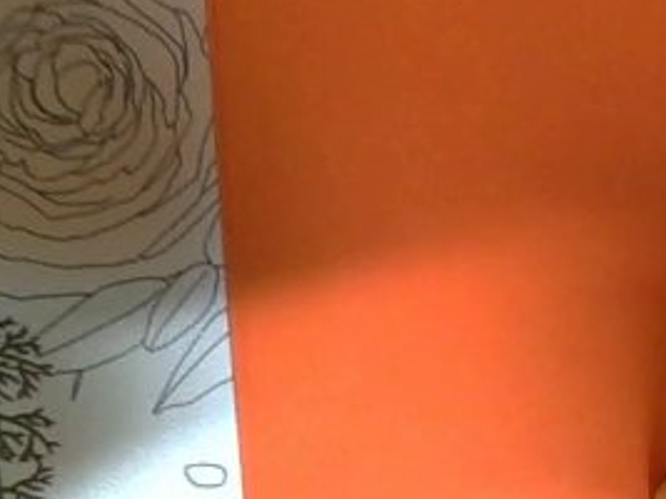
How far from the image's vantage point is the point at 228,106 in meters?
0.11

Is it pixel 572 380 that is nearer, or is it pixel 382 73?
pixel 382 73

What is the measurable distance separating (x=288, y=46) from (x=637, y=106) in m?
0.05

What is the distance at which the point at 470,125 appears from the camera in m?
0.12

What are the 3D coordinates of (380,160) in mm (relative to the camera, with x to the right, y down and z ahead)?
(6, -11, 117)

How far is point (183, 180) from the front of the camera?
10.7 cm

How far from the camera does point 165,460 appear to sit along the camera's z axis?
11.4cm

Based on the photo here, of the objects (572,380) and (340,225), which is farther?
(572,380)

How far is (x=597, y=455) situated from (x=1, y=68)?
9.6 cm

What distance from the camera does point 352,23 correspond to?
112mm

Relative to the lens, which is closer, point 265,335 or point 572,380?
point 265,335

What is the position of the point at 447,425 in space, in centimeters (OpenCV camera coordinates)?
(1.6, 2.4, 13.1)

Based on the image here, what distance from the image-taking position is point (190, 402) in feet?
0.37

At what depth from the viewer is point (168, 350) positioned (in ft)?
0.36

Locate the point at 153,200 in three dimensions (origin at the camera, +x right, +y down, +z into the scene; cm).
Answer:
(-1.8, -0.5, 10.6)

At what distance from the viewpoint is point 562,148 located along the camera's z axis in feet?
0.42

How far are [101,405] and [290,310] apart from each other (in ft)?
0.08

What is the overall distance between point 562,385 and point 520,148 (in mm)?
36

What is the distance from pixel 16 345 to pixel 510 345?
63mm

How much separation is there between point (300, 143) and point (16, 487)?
4.7 centimetres

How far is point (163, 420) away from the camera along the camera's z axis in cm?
11.3
